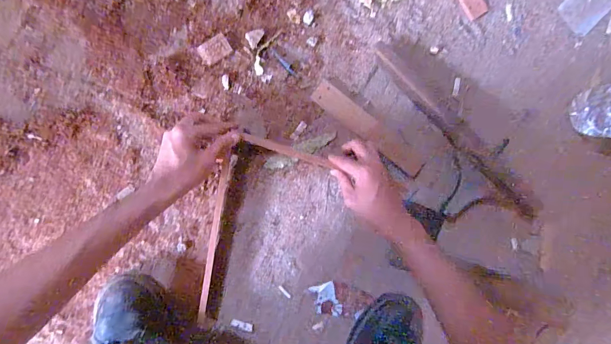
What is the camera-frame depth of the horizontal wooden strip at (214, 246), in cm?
51.8
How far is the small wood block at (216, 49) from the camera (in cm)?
53.0
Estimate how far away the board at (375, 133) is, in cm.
57.0
